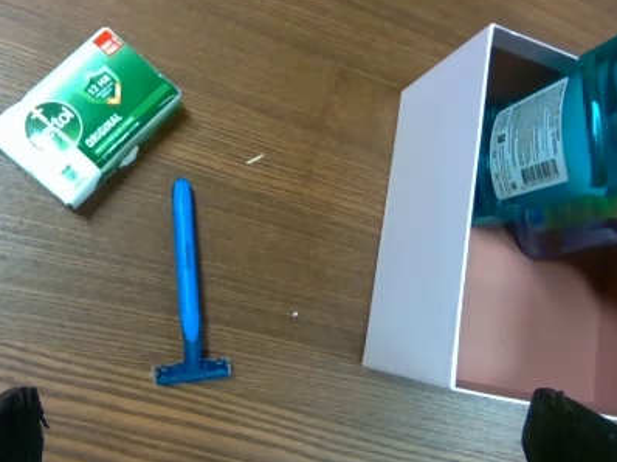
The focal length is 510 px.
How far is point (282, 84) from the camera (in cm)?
32.5
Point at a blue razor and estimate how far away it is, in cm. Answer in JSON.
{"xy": [200, 368], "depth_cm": 27.7}
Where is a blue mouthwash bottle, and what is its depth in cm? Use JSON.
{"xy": [575, 141], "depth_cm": 25.7}
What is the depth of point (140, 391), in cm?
27.5
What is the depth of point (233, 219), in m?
0.303
